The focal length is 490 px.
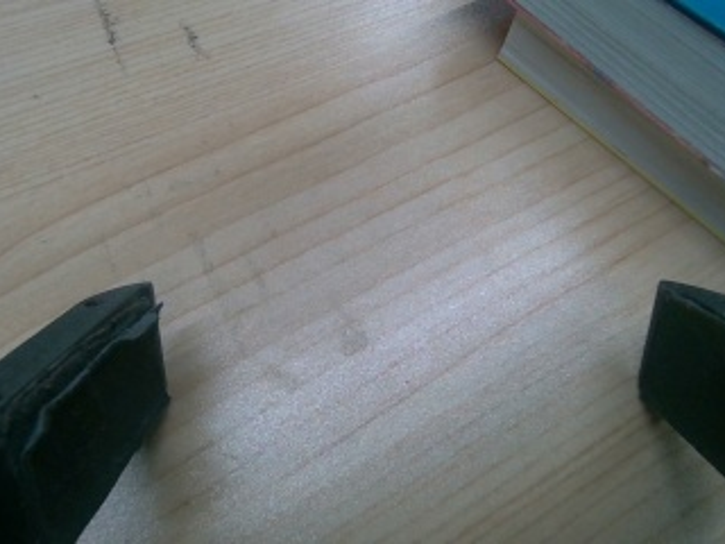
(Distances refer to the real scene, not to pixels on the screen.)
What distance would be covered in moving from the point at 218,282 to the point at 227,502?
0.044 m

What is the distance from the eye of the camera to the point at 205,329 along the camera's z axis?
103 mm

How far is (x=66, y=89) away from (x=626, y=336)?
0.501ft

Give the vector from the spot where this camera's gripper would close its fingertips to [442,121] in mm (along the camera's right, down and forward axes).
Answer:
(14, -47, 14)

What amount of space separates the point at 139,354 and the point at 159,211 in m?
0.051

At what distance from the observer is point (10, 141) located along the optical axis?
124 mm

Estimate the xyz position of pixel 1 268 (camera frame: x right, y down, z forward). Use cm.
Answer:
(-8.2, -0.1, 10.8)

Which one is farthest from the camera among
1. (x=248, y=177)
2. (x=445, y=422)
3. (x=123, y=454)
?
(x=248, y=177)

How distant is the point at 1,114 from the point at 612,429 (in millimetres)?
165

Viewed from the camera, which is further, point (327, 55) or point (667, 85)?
point (327, 55)

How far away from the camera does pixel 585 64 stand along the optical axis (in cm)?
11.5

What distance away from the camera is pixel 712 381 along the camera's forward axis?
0.073m

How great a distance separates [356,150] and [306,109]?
0.019 metres

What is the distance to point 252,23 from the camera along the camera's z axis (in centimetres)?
14.4

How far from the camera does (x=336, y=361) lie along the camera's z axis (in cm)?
10.0

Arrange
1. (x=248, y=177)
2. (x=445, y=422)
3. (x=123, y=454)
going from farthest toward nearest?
(x=248, y=177)
(x=445, y=422)
(x=123, y=454)

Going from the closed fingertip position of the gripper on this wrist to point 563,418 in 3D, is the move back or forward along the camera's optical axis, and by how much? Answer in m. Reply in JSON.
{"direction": "back", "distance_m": 0.018}

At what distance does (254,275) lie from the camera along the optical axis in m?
0.108

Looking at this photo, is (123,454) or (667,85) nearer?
(123,454)

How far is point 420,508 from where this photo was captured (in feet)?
0.291

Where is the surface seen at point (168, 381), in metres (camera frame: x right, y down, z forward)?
(-0.039, 0.022, 0.098)

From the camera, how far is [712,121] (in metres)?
0.098

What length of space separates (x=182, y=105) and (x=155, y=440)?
86 mm

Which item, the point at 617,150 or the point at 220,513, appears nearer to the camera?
the point at 220,513

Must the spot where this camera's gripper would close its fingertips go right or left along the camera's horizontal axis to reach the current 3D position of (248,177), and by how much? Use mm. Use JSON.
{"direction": "left", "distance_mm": 35}

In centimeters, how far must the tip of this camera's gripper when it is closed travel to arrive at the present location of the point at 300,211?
3.0

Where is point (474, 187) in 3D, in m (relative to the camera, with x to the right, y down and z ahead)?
(0.027, -0.021, 0.119)
